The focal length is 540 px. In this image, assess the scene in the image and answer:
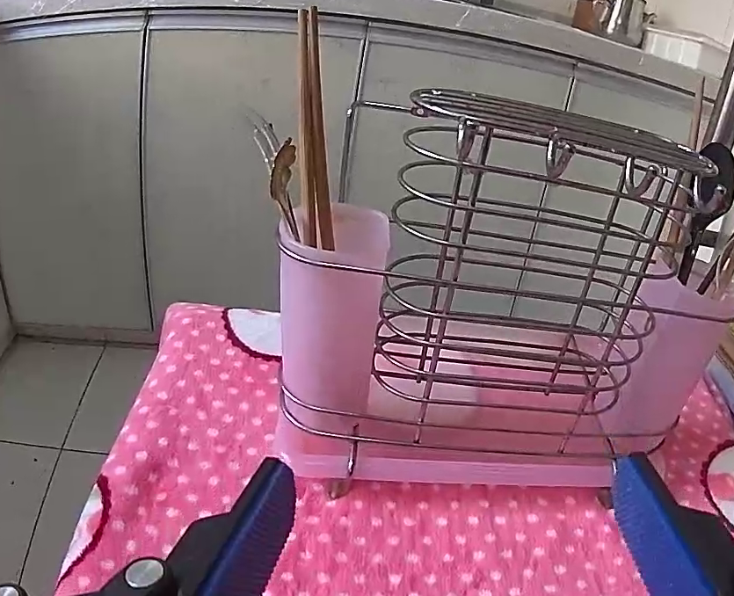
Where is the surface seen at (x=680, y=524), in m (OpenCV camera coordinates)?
(0.055, 0.041, 0.079)

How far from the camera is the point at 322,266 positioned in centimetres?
26.2

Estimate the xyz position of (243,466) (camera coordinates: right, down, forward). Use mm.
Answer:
(-85, 110, 344)

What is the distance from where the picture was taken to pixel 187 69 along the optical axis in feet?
2.868

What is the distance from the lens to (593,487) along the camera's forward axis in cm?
35.3

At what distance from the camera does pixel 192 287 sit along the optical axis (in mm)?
1107

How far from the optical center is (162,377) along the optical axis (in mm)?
393

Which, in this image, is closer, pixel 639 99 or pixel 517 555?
pixel 517 555

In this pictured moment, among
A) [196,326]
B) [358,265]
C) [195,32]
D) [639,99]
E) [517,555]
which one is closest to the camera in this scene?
[358,265]

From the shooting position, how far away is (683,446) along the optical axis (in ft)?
1.276

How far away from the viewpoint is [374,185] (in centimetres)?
102.1

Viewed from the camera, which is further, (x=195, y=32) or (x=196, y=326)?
(x=195, y=32)

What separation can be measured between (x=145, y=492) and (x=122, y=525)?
1.21 inches

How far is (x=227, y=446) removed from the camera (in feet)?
1.170

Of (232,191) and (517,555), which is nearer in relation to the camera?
(517,555)

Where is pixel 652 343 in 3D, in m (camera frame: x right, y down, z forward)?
(0.169, 0.026, 0.291)

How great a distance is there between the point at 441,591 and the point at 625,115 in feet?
3.259

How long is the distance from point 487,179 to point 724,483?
2.528ft

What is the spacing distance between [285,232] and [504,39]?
78.9 cm

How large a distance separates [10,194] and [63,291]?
0.248m

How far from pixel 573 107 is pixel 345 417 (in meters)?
0.871

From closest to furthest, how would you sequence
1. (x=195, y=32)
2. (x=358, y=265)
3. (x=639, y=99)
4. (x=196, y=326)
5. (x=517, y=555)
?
(x=358, y=265) → (x=517, y=555) → (x=196, y=326) → (x=195, y=32) → (x=639, y=99)

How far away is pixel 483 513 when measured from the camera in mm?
330
